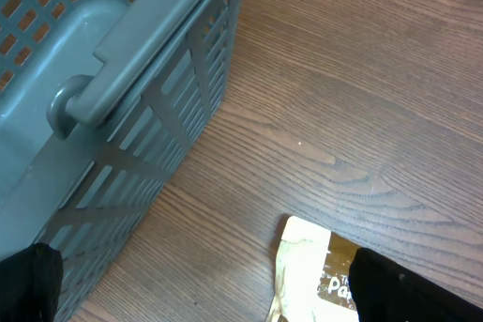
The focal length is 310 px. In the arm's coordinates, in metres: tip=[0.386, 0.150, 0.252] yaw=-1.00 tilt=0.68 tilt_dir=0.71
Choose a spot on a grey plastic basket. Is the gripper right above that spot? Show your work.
Grey plastic basket: at (45, 57)
Spot straight below the gripper: (225, 232)
Gap right in the image ≈ -0.230 m
Gap up in the image ≈ 0.216 m
Image right, in the arm's axes = (cos(yaw), sin(yaw)) = (cos(-1.00), sin(-1.00)) = (0.540, -0.841)
Image up, in the arm's axes = (-sin(yaw), cos(yaw)) = (0.841, 0.540)
Move = gap right × image right + gap up × image up = -0.230 × (0.540, -0.841) + 0.216 × (0.841, 0.540) = (0.057, 0.310) m
Target = tip + move = (0.386, 0.150) + (0.057, 0.310) = (0.443, 0.460) m
Distance to move = √(0.057² + 0.310²) = 0.315 m
Lined up (within 0.02 m)? 0.315 ≥ 0.02, so no
